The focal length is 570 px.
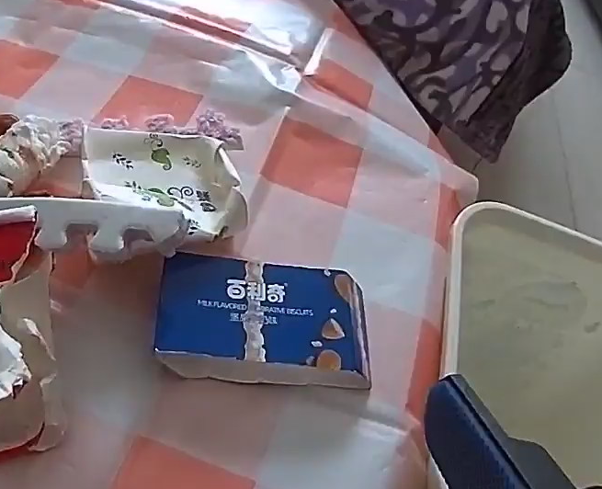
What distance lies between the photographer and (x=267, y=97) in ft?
1.218

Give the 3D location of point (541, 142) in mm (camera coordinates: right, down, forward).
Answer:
(427, -173, 918)

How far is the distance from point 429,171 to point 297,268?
14.7 cm

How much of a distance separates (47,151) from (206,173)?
89 mm

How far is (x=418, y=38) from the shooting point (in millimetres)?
550

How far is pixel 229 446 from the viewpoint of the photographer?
0.236 metres

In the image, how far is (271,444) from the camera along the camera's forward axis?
24.1 cm

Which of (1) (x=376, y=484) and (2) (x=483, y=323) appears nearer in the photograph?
(1) (x=376, y=484)

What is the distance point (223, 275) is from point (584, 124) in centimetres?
98.3

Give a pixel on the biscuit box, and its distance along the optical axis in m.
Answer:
[266, 322], 0.256 m

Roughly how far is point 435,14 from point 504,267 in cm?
27.8

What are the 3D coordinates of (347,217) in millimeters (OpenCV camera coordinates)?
(28, -16, 332)

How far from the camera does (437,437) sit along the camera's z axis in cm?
10.9

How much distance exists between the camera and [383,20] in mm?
555

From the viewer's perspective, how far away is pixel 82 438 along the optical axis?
220mm

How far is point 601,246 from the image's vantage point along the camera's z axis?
37.2 cm

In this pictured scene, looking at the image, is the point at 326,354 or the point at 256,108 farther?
the point at 256,108

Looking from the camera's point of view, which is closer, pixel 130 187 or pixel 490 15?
pixel 130 187
